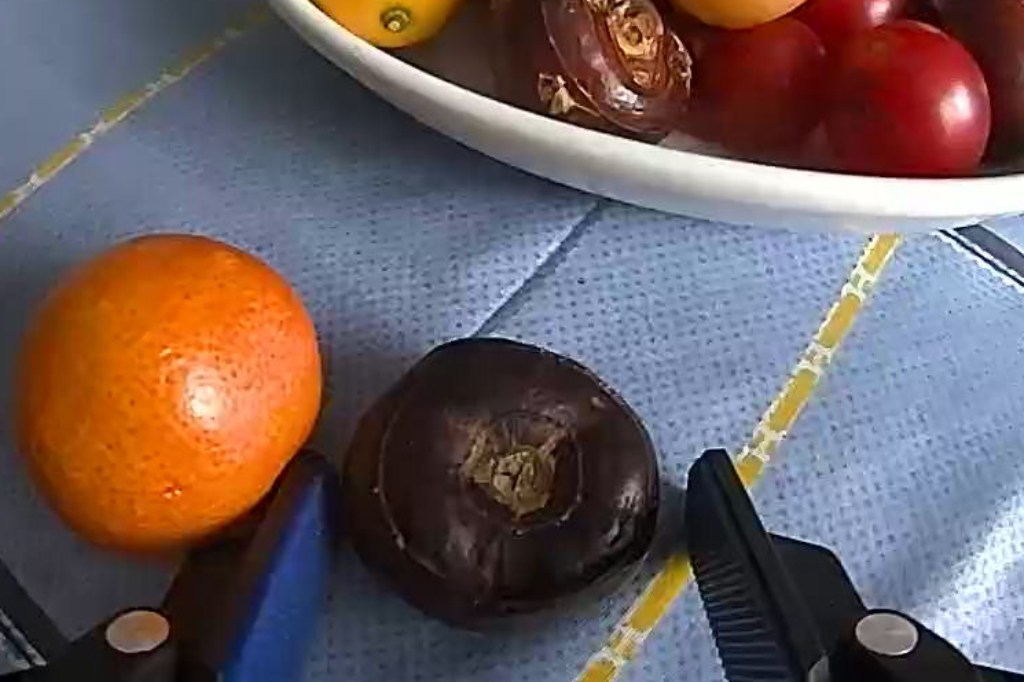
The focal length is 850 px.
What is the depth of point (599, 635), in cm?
11.5
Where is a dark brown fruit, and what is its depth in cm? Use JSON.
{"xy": [591, 48], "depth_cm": 13.9}
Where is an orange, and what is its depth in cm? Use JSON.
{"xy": [171, 359], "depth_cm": 9.6}
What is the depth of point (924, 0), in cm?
16.0
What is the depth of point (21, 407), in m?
0.097
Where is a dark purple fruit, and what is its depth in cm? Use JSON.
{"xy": [499, 476], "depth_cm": 11.0}
